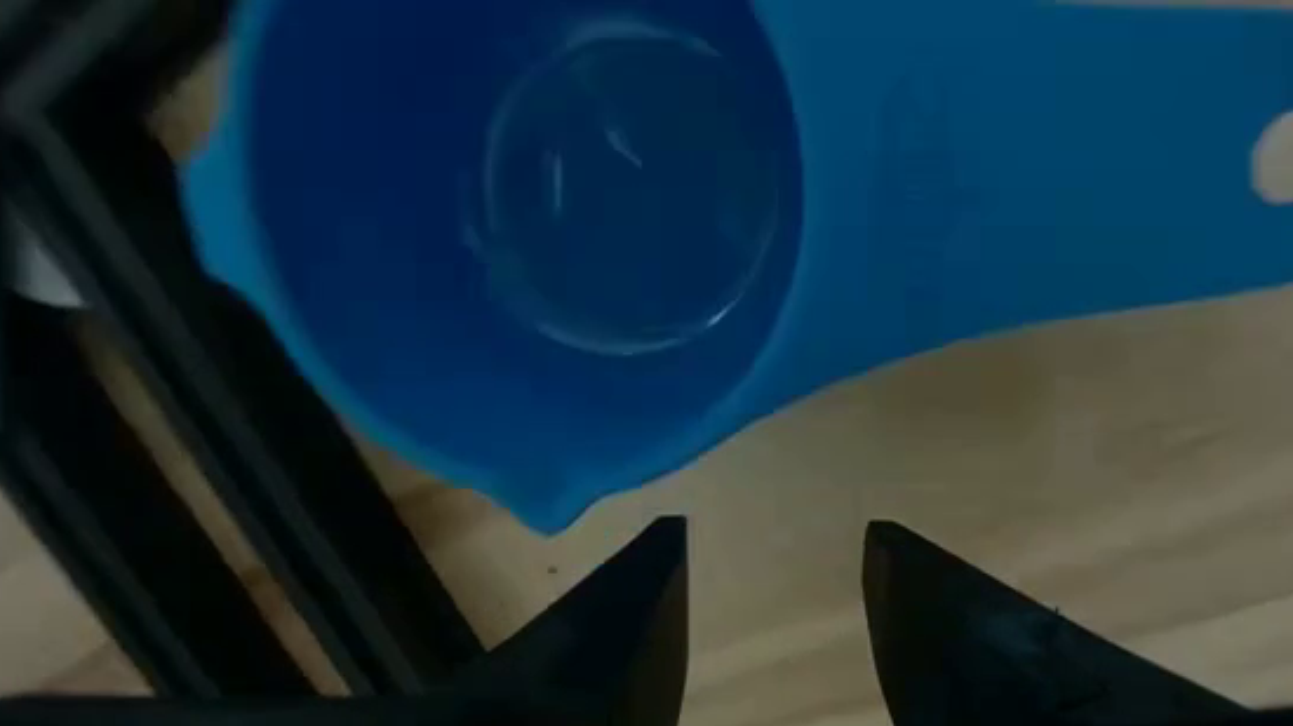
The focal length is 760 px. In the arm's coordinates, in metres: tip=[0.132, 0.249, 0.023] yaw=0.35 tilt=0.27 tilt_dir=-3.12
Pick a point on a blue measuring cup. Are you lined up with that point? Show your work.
Blue measuring cup: at (584, 219)
Spot straight below the gripper: (825, 483)
Error right in the picture ~ -0.043 m
Error up in the picture ~ 0.049 m
Picture right, in the arm's axes = (cos(yaw), sin(yaw)) = (cos(0.35), sin(0.35)) = (0.939, 0.343)
Picture up, in the arm's axes = (-sin(yaw), cos(yaw)) = (-0.343, 0.939)
Move = error right * picture right + error up * picture up = -0.043 * (0.939, 0.343) + 0.049 * (-0.343, 0.939) = (-0.057, 0.031) m
New position = tip + move = (0.132, 0.249) + (-0.057, 0.031) = (0.075, 0.280) m
Length of the move = sqrt((-0.057)**2 + 0.031**2) = 0.065 m
Lined up (within 0.02 m)? 0.065 >= 0.02, so no
